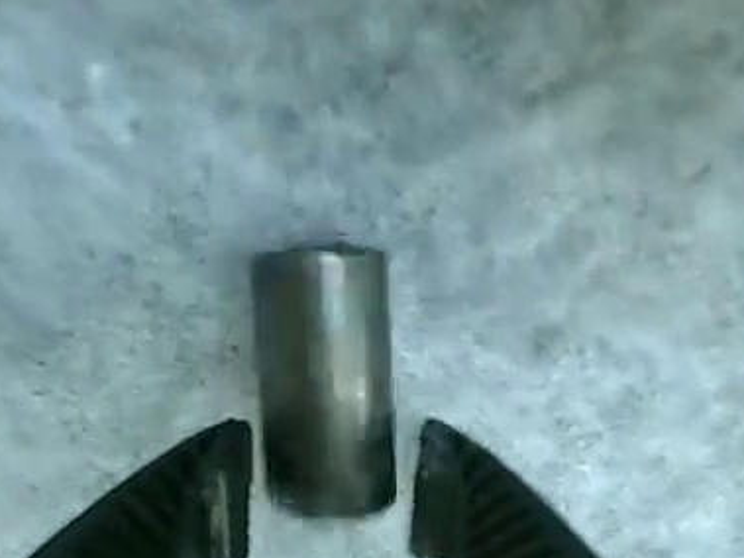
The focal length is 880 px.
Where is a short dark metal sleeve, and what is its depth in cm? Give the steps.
Pixel: (324, 342)
Edge pixels: (318, 247), (330, 518)
Apparent span = sqrt((330 - 318)**2 + (518 - 247)**2) = 271 px
Real span ~ 3.7 cm
Distance from the camera = focal length * real span / apparent span = 880 * 3.7 / 271 = 12.0 cm
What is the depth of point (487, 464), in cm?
11.9
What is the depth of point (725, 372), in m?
0.133
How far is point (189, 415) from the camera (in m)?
0.143
